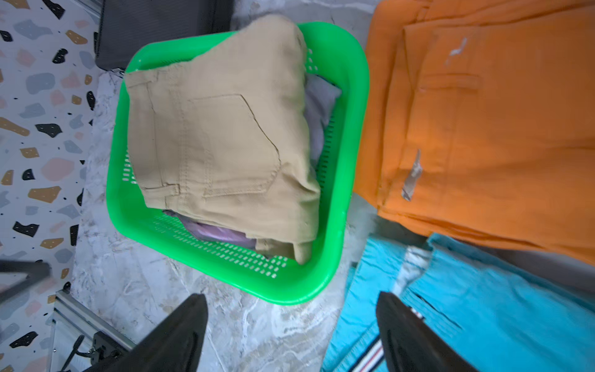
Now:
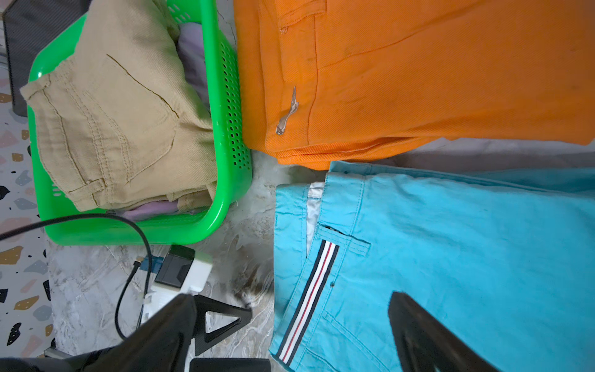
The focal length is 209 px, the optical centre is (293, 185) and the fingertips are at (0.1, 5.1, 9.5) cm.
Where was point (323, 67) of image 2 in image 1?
[460, 143]
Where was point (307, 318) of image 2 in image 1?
out of view
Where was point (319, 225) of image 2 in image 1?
[409, 291]
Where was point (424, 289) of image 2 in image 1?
out of view
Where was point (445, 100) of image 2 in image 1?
out of view
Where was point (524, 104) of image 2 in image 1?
out of view
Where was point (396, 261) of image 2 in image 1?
[484, 354]
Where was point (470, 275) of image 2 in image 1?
out of view
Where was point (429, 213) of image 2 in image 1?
[539, 324]
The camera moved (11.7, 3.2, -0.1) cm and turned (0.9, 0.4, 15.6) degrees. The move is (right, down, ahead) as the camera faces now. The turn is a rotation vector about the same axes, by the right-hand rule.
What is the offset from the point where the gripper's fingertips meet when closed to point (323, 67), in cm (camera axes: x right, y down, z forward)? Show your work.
Same point in image 1: (460, 143)
Lens distortion: small
With the camera's turn undone = (460, 143) rotated by (-0.9, -0.4, -15.6) degrees = (440, 104)
Parallax in x = 440 - 323 = 117 px
Pixels from centre = 440 - 293 = 147 px
Depth = (focal length * move right - pixels from centre * move ahead) / parallax = (209 * 11.7 - 147 * (-0.1)) / 117 = (2445.3 - (-14.7)) / 117 = 2460 / 117 = 21.0 cm
Right of the camera ≈ 3.0 cm
Down from the camera ≈ -11.0 cm
From the fingertips = (right, down, depth) - fingertips = (3.0, -11.0, 21.0) - (0.1, 5.1, 9.5) = (2.9, -16.1, 11.5) cm
Between the fingers? no
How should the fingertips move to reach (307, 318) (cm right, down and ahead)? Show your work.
Same point in image 1: out of view, so can't triangulate
Estimated depth ≈ 23.5 cm
Right of the camera ≈ 1.6 cm
Down from the camera ≈ 14.0 cm
From the fingertips = (right, down, depth) - fingertips = (1.6, 14.0, 23.5) - (0.1, 5.1, 9.5) = (1.5, 8.9, 14.0) cm
Between the fingers? no
